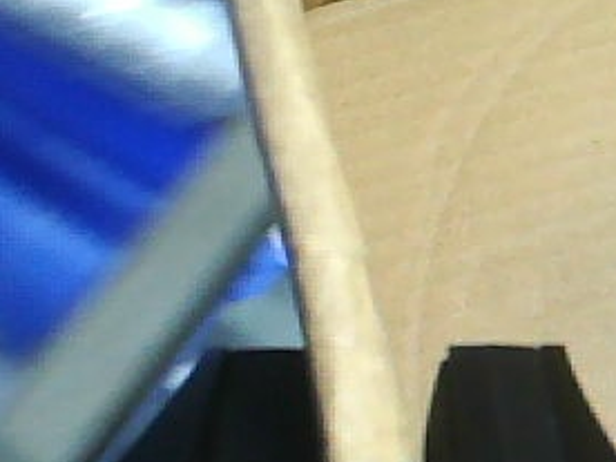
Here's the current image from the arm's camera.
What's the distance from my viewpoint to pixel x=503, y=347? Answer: Roughly 10.5 cm.
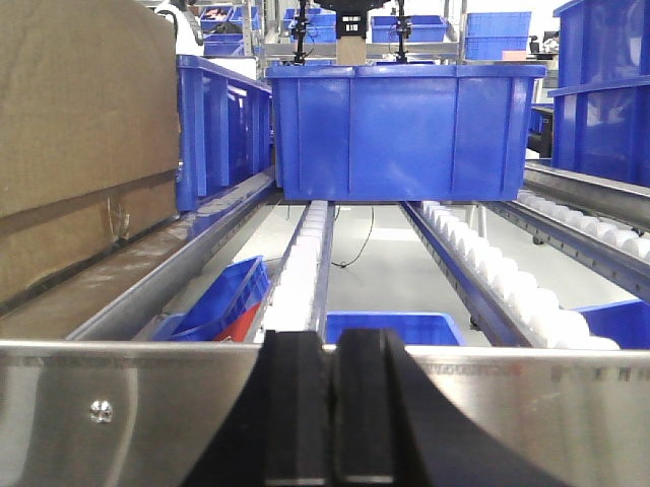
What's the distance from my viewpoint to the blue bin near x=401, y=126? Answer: Roughly 65.9 cm.
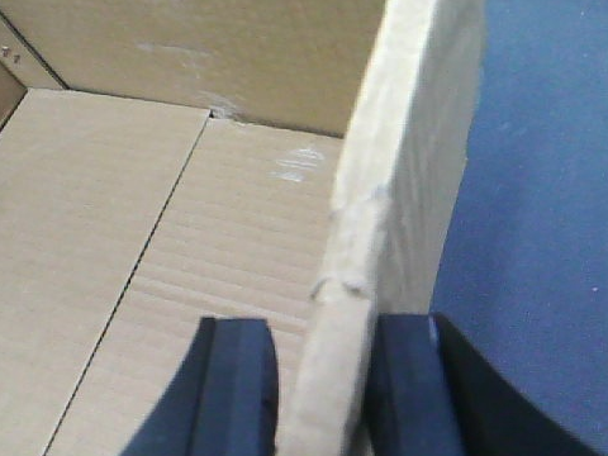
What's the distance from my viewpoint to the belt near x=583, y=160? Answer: Roughly 57.1 cm.
